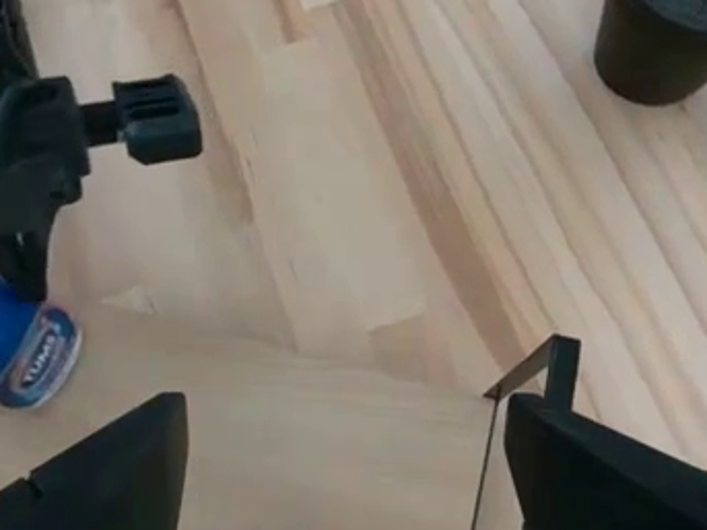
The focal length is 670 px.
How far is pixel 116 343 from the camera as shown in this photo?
399 mm

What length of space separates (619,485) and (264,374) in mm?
330

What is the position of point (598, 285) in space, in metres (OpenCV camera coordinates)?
(0.164, 0.015, 0.467)

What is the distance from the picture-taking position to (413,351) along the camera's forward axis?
0.448 meters

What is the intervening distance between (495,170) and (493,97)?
0.201 ft

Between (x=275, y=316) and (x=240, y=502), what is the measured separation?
0.435 feet

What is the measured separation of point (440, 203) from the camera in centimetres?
48.8

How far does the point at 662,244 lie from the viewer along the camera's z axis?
1.570ft

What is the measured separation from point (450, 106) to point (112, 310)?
0.289 meters

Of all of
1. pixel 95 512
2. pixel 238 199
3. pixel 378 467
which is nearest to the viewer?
pixel 95 512

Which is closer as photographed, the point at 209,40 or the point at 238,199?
the point at 238,199

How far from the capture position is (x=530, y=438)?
0.099m

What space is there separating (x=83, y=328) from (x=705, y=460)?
0.394 m

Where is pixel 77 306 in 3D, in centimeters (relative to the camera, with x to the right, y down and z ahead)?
(-17.5, 2.6, 40.8)

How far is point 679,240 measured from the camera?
0.480 m

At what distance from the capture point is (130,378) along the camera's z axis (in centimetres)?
39.2

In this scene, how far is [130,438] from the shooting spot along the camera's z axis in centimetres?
8.2

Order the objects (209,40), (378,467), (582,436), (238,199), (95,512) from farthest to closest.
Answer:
(209,40) > (238,199) > (378,467) > (582,436) > (95,512)

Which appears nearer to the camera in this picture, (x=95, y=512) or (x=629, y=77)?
(x=95, y=512)

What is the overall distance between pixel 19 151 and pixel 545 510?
0.205 m

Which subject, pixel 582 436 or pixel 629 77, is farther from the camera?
pixel 629 77

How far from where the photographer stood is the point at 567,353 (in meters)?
0.262

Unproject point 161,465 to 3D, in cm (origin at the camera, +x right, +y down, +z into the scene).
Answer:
(-2.6, 2.7, 8.5)
